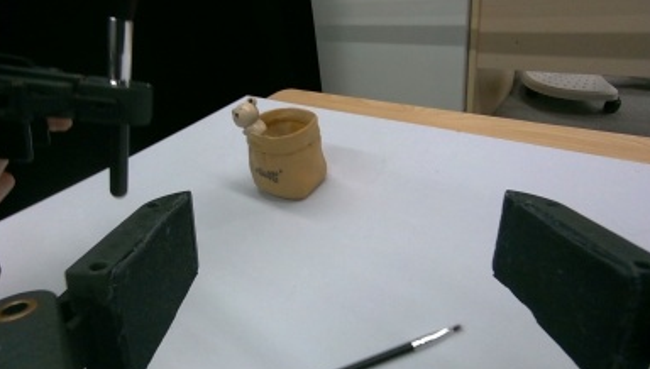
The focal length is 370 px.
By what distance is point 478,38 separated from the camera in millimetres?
1399

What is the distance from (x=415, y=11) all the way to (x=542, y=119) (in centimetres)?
77.1

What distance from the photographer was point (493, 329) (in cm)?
24.1

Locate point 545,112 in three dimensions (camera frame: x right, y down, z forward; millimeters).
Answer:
(1018, -332, 1724)

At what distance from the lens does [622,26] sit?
44.56 inches

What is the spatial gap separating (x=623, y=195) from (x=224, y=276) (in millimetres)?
354

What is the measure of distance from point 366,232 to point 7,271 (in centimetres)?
36.6

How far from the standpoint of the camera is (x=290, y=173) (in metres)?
0.37

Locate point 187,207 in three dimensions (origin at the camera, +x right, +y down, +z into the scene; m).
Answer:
(-0.034, 0.006, 0.088)

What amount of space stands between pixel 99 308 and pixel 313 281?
0.24 m

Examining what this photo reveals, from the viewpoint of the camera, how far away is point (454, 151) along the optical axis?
426mm

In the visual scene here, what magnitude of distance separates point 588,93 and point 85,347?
1.99 metres

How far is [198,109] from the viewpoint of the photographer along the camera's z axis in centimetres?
123.0

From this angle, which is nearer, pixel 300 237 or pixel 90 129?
pixel 300 237

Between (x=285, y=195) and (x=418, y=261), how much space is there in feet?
0.51

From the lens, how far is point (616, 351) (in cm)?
6.7

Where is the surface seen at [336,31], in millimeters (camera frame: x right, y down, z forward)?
(48, -677, 1628)

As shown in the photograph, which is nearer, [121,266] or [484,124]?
[121,266]

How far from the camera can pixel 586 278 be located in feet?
0.24

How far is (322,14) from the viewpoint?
162.1 centimetres

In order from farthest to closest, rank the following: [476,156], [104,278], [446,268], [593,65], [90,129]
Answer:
[593,65], [90,129], [476,156], [446,268], [104,278]

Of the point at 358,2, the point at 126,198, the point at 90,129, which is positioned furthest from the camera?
the point at 358,2

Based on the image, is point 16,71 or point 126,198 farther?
point 126,198
